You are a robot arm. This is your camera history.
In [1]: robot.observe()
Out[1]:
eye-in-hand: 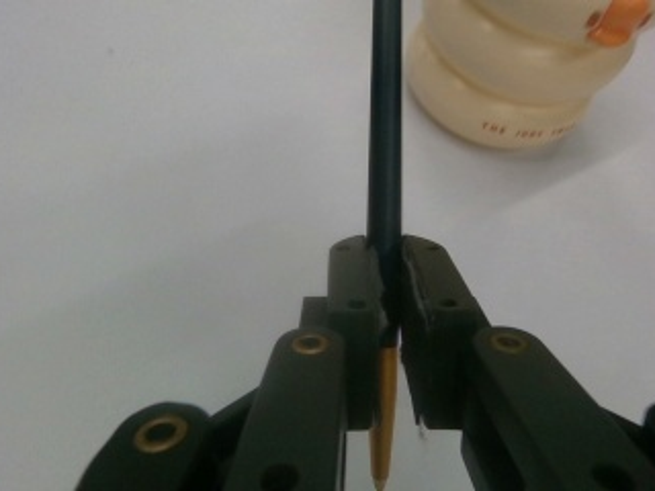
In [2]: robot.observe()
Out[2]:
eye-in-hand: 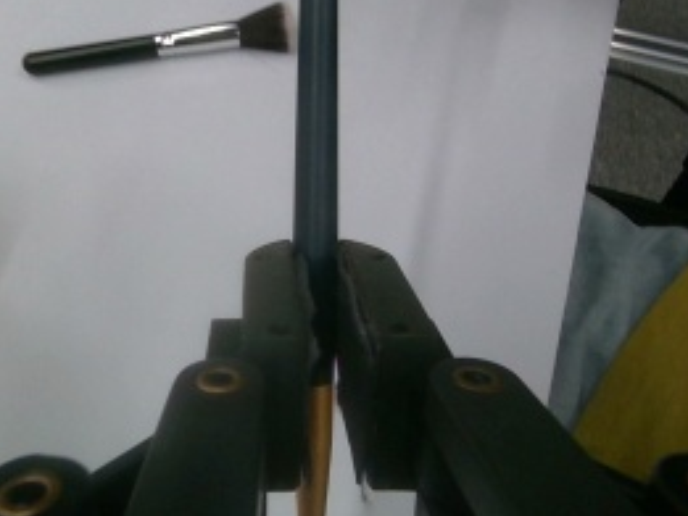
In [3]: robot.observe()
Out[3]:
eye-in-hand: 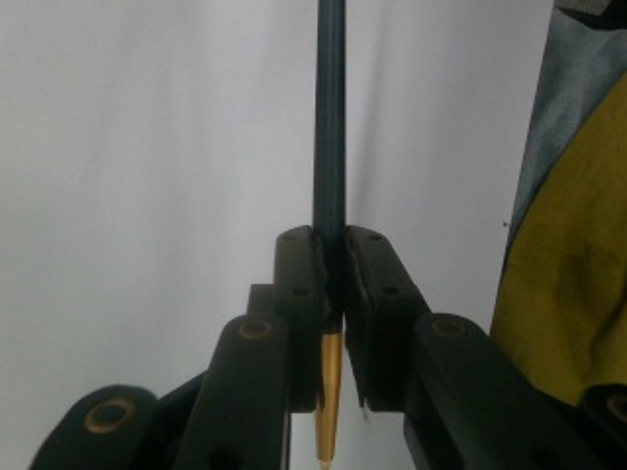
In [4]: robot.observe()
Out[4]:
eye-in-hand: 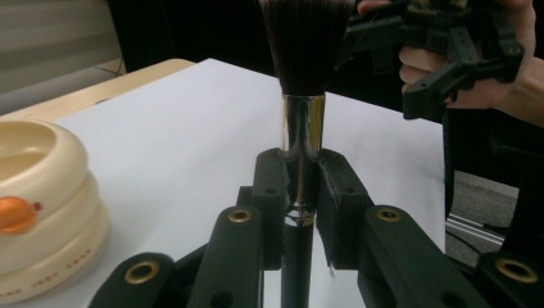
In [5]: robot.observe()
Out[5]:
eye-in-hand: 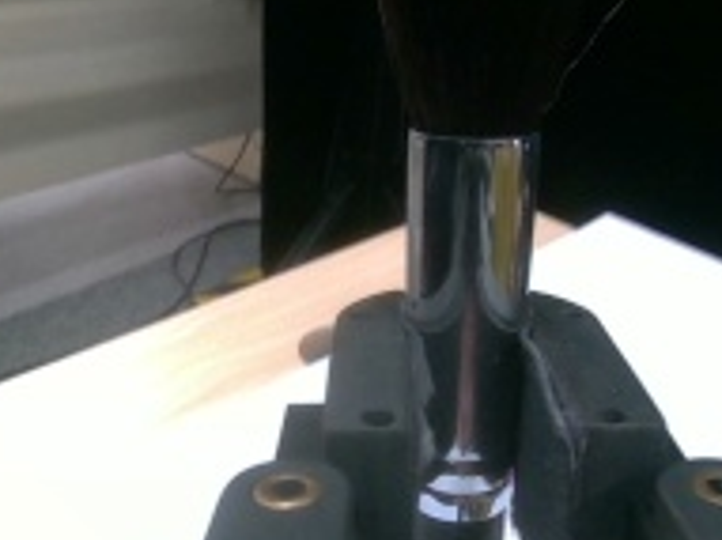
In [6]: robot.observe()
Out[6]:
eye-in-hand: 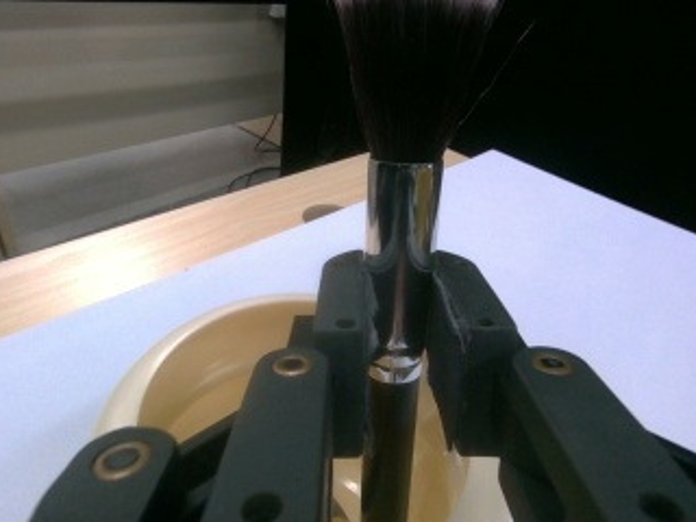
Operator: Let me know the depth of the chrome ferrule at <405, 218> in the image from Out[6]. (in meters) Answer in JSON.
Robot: {"result_m": 0.09}
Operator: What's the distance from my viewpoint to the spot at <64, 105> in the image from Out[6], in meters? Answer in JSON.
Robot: {"result_m": 1.20}
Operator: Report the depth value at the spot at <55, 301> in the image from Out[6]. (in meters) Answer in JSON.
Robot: {"result_m": 0.29}
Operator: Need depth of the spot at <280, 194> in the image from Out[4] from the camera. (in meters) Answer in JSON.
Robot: {"result_m": 0.08}
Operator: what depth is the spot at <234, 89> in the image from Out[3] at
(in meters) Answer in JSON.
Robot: {"result_m": 0.19}
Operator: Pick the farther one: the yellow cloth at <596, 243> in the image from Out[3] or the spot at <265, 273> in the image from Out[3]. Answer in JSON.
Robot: {"result": "yellow cloth at <596, 243> in the image from Out[3]"}
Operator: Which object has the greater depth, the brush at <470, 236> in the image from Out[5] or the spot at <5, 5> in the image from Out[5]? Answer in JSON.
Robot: {"result": "spot at <5, 5> in the image from Out[5]"}
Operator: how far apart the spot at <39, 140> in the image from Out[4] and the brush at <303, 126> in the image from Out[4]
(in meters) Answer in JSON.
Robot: {"result_m": 0.23}
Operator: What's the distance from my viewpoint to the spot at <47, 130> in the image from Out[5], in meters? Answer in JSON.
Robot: {"result_m": 1.46}
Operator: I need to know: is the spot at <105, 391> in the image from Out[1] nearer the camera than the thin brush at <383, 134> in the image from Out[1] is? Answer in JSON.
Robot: {"result": false}
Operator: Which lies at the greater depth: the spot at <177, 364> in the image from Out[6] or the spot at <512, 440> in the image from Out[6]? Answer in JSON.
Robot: {"result": "spot at <177, 364> in the image from Out[6]"}
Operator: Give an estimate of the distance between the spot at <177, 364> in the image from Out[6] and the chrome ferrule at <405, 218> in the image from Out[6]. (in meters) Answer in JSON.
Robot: {"result_m": 0.07}
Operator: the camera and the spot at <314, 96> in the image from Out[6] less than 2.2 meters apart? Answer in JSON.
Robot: {"result": true}
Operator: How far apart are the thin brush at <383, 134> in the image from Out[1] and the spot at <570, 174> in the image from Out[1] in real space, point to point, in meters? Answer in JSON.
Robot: {"result_m": 0.18}
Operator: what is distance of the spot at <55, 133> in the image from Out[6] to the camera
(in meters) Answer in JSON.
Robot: {"result_m": 1.22}
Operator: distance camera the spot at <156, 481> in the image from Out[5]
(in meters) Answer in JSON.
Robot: {"result_m": 0.32}
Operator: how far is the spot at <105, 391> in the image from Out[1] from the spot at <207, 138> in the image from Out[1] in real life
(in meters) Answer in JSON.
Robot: {"result_m": 0.12}
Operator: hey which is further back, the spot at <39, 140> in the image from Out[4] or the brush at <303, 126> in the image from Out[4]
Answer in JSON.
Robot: {"result": "spot at <39, 140> in the image from Out[4]"}
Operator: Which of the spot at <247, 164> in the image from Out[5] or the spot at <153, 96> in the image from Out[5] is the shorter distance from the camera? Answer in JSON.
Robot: {"result": "spot at <153, 96> in the image from Out[5]"}
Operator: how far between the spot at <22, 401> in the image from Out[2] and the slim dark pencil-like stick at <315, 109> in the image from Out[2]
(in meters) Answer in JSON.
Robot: {"result_m": 0.20}
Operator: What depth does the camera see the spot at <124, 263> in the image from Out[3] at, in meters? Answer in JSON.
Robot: {"result_m": 0.18}
